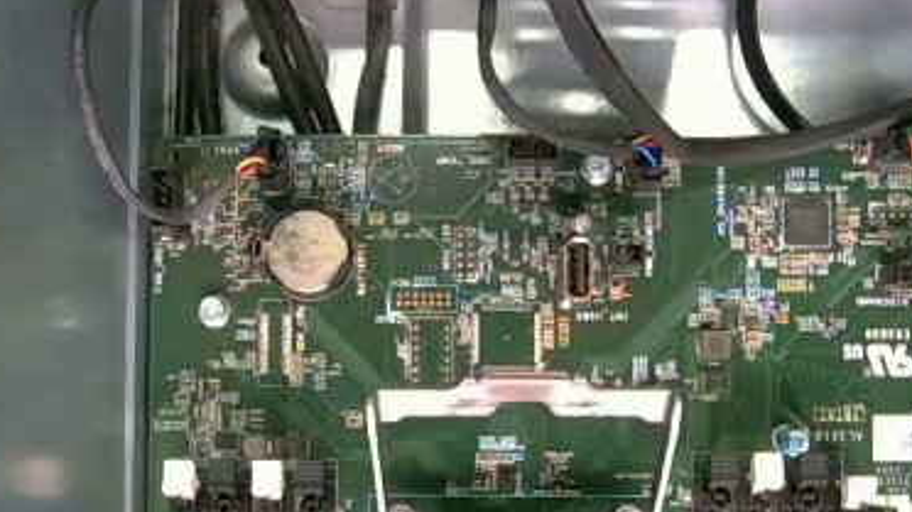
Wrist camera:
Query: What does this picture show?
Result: It shows a close view of a green computer circuit board with cables, connectors and a coin battery in a metal case.
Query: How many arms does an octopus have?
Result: An octopus has eight arms.
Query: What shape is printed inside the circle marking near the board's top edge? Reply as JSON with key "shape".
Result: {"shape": "triangle"}
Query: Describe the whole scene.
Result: A green circuit board sits inside a grey metal case, seen from above. Dark cables run across the top, some plugging into the board with colourful wires. A round silver battery, small chips, screws and a metal frame are spread over the board.
Query: Planning a pinch grasp on the coin battery near column 307, row 253: how wide is it? No need to be exact.
Result: 2 cm
